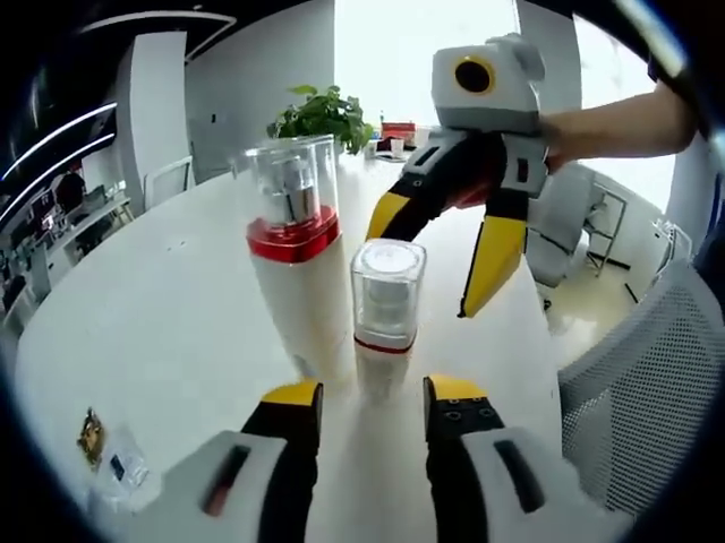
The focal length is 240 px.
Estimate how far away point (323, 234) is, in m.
0.103
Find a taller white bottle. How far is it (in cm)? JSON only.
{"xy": [292, 236], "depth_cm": 9.4}
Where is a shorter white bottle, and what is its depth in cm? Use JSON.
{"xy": [389, 266], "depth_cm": 9.1}
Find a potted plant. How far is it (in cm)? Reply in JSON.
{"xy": [325, 113], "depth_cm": 67.5}
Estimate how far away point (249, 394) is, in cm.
15.7
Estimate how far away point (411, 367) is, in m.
0.183
